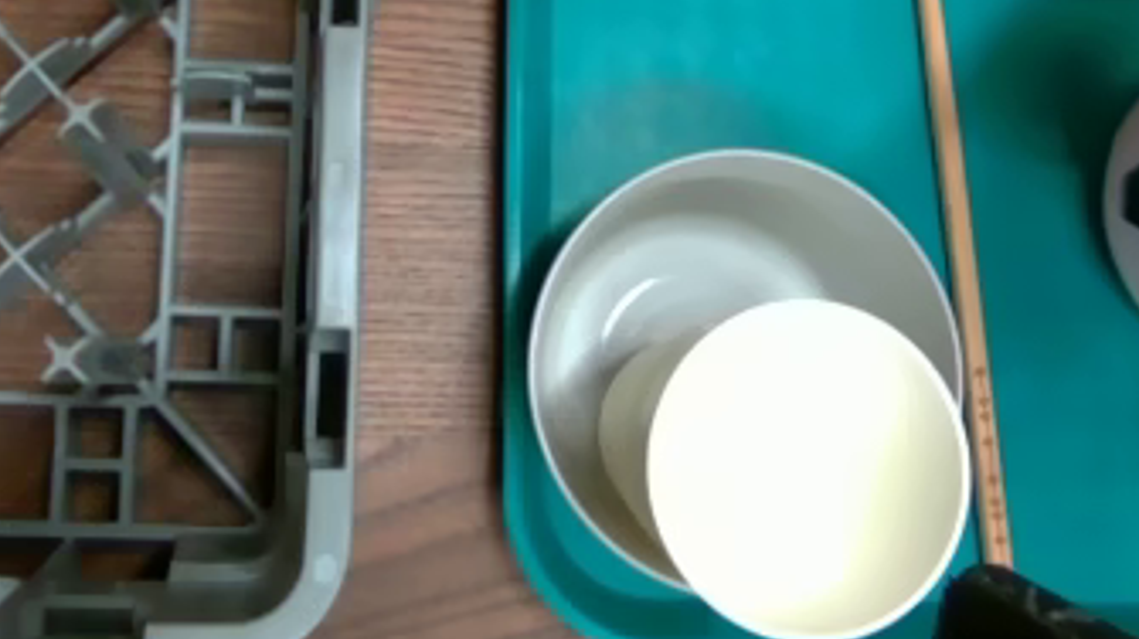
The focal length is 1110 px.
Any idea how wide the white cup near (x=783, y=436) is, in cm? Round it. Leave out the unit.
8
